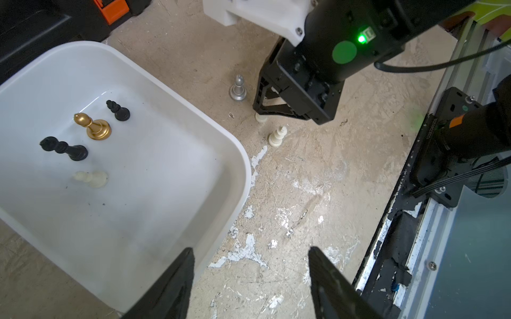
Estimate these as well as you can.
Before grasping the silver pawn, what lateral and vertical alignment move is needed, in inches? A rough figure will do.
1 left; 2 up

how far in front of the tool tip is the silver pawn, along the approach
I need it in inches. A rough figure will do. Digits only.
8

